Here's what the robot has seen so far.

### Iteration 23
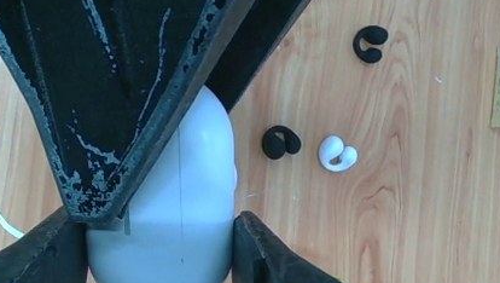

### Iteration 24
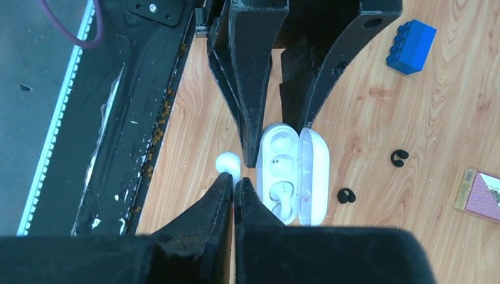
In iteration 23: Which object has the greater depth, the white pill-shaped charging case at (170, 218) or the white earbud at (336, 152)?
white earbud
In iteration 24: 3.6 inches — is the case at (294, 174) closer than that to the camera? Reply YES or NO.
NO
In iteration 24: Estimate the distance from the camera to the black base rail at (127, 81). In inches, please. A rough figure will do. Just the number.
16
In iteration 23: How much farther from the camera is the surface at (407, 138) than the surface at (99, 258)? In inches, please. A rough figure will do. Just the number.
11
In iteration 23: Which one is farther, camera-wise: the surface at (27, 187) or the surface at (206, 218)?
surface at (27, 187)
